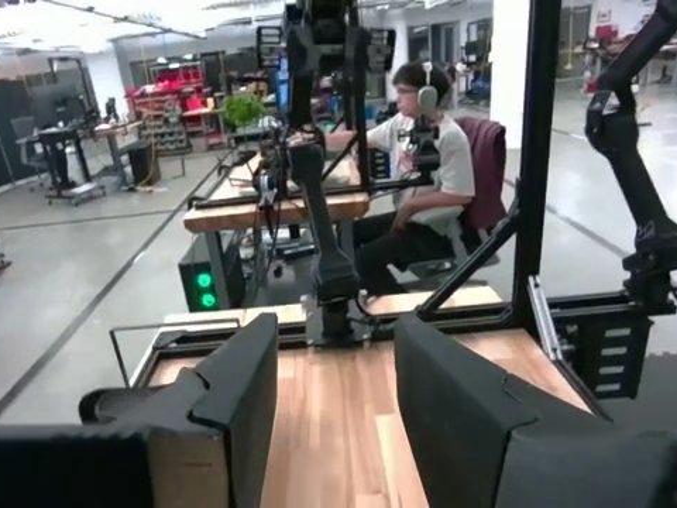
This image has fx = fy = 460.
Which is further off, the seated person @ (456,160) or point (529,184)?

The seated person @ (456,160).

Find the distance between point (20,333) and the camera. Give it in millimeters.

2757mm.

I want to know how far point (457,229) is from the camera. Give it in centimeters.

231.4cm.

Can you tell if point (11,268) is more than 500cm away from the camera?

Nope.

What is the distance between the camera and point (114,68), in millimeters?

5241mm.

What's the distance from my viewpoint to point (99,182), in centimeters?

574.8cm.

